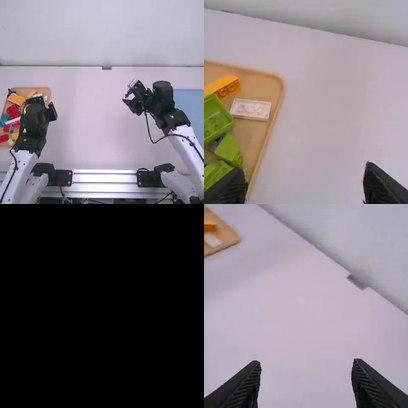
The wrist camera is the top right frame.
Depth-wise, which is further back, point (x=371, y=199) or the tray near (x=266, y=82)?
the tray near (x=266, y=82)
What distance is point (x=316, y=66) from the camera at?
42.2cm
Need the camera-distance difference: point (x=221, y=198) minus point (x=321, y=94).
-31.4cm
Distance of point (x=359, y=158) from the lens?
31.6cm
